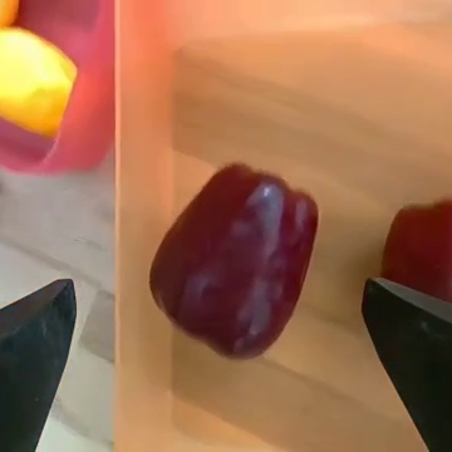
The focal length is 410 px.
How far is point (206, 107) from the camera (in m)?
0.232
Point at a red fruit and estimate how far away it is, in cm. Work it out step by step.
Position in the image: (230, 263)
Edge pixels: (192, 334), (285, 183)
Size in pixels = sqrt((285 - 192)**2 + (334 - 183)**2) = 177 px
True size ~ 7.4 cm
Depth = focal length * true size / size in pixels = 410 * 7.4 / 177 = 17.1 cm
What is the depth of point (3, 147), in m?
0.253
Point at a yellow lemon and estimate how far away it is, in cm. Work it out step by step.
Position in the image: (21, 68)
Edge pixels: (1, 115), (40, 38)
Size in pixels = sqrt((40 - 1)**2 + (115 - 38)**2) = 86 px
True size ~ 4.5 cm
Depth = focal length * true size / size in pixels = 410 * 4.5 / 86 = 21.5 cm
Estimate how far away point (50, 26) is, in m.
0.247
